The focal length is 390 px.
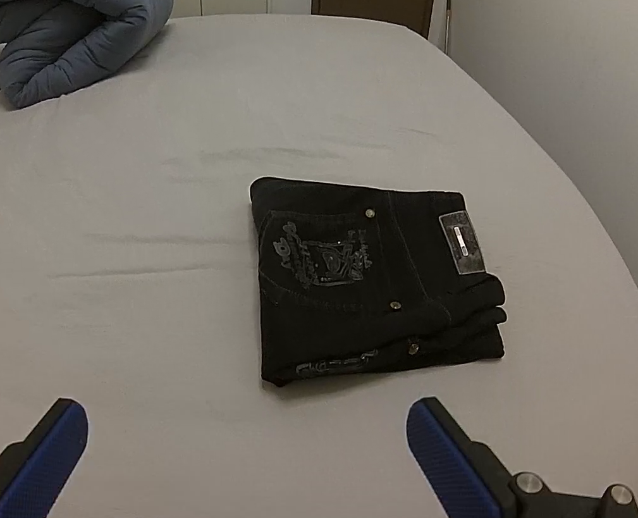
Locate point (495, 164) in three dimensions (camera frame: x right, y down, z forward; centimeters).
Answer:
(30.2, -16.0, 60.3)

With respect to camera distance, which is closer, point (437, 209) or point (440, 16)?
point (437, 209)

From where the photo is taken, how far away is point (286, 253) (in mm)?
377

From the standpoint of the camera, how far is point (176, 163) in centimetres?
51.5

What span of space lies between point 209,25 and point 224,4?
3.668 ft

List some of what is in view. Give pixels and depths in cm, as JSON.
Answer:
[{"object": "bed", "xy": [119, 354], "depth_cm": 30.5}, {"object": "rolled blue duvet", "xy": [75, 32], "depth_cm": 71.6}]

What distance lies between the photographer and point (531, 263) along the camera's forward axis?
44.4 cm

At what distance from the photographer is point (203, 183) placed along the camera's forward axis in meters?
0.49

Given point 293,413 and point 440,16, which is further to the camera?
point 440,16

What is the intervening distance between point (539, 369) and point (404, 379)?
5.85 inches

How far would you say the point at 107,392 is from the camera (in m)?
0.28

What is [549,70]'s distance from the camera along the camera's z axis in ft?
5.13

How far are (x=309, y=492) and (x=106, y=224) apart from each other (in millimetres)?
370

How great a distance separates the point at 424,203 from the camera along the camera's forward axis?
0.45 m

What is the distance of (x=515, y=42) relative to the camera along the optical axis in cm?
177.5

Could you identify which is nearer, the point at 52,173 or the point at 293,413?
the point at 293,413

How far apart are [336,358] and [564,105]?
189.2cm

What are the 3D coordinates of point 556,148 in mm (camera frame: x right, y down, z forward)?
(1199, -547, 1634)
